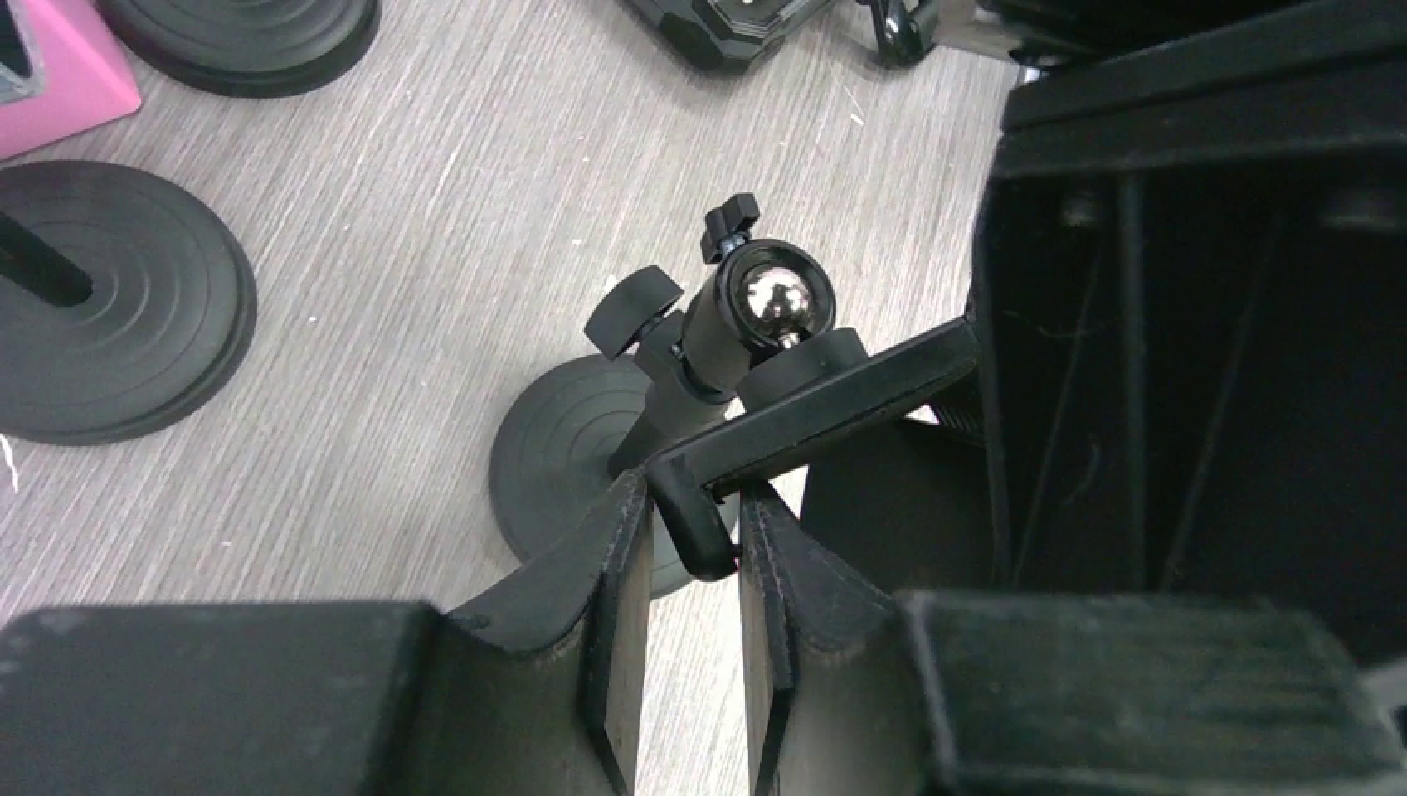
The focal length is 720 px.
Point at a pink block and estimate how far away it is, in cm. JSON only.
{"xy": [90, 95], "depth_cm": 27.7}
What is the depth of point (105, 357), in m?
0.264
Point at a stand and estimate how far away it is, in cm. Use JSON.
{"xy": [125, 266], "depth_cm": 27.1}
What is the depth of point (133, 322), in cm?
26.9
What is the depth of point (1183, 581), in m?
0.071
